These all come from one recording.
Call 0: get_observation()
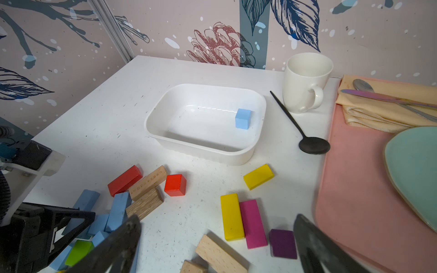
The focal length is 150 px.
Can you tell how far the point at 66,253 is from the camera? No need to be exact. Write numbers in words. Twenty-five centimetres.
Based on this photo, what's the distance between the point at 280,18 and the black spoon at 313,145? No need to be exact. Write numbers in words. Thirty-three centimetres.
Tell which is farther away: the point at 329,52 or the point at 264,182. The point at 329,52.
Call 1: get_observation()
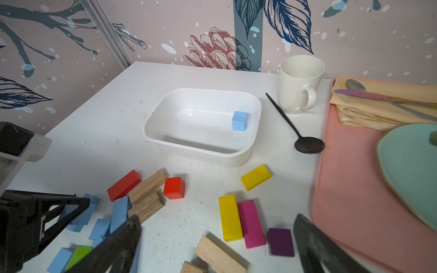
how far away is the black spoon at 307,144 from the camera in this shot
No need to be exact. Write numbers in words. Thirty centimetres.
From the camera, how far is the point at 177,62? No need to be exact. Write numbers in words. Sixty-four centimetres.
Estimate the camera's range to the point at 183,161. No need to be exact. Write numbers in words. Thirty-five centimetres.
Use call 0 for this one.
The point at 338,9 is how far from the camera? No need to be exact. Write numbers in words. Thirty-five centimetres.
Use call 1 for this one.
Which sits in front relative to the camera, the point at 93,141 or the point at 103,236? The point at 103,236.
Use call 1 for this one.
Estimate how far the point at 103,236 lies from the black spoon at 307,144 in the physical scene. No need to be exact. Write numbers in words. Forty centimetres.
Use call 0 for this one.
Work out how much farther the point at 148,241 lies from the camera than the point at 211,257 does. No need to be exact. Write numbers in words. Four centimetres.
